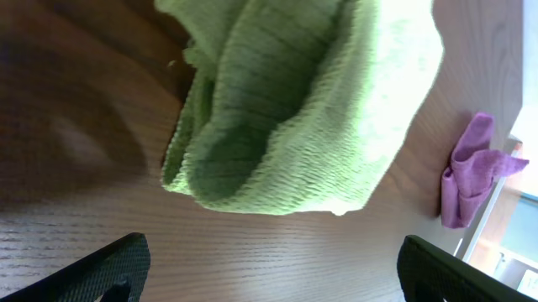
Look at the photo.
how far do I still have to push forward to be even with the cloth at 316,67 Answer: 2.9 cm
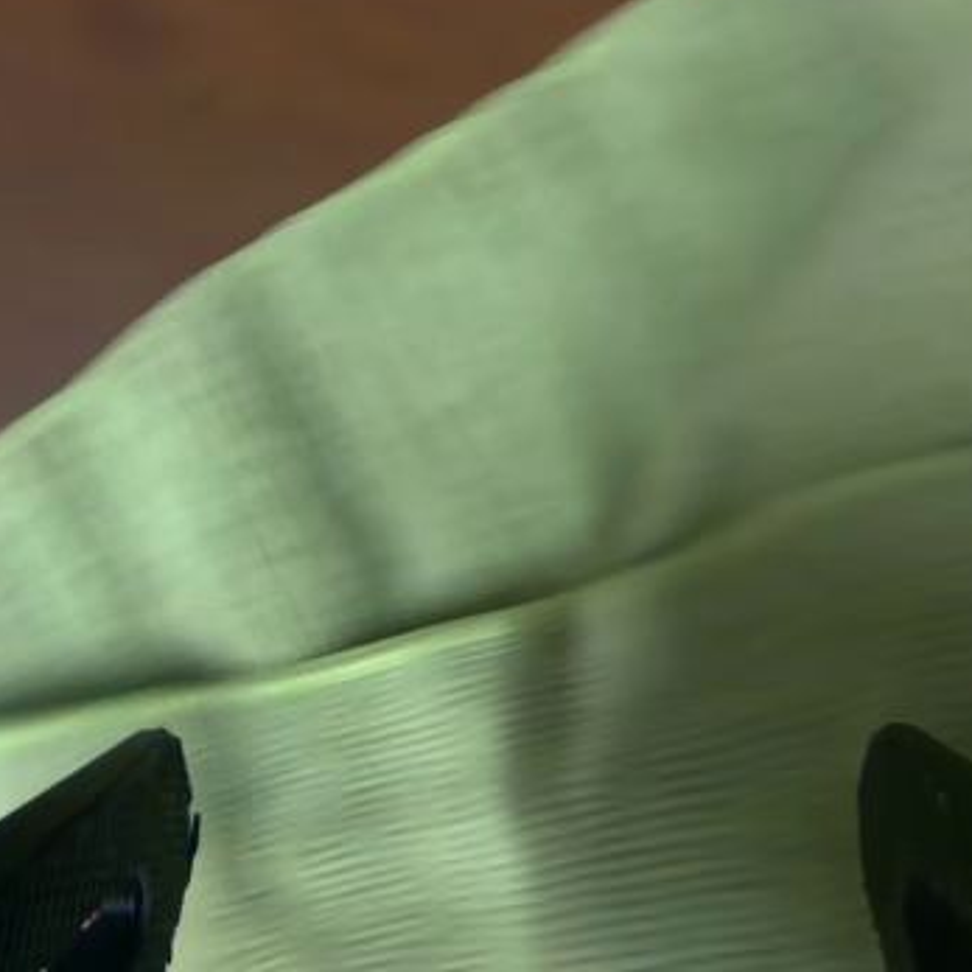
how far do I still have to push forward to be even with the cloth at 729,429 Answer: 7.7 cm
